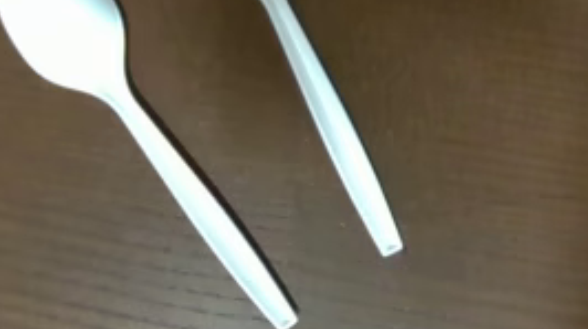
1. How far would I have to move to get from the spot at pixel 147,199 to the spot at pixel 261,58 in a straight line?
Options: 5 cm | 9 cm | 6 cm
6 cm
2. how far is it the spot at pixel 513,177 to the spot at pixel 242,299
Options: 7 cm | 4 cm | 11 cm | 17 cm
11 cm
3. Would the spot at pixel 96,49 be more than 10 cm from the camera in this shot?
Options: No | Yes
Yes
